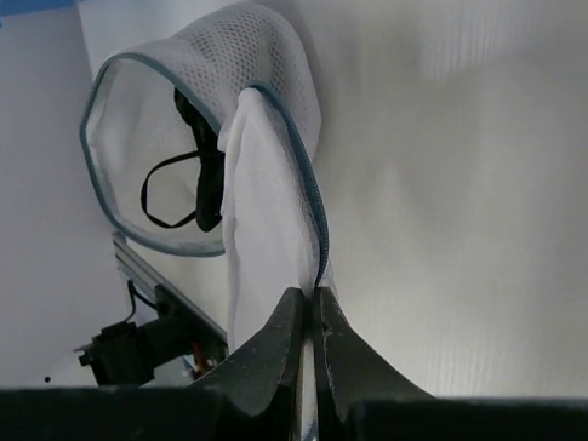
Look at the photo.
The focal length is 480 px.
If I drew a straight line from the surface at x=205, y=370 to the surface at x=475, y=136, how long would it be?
A straight line from the surface at x=205, y=370 to the surface at x=475, y=136 would be 535 millimeters long.
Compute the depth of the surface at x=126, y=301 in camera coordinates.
Looking through the camera, the surface at x=126, y=301 is about 967 millimeters away.
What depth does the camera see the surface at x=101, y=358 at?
Relative to the camera, the surface at x=101, y=358 sits at a depth of 587 millimeters.
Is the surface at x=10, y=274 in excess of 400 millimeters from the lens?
yes
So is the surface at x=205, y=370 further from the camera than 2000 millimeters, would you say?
no
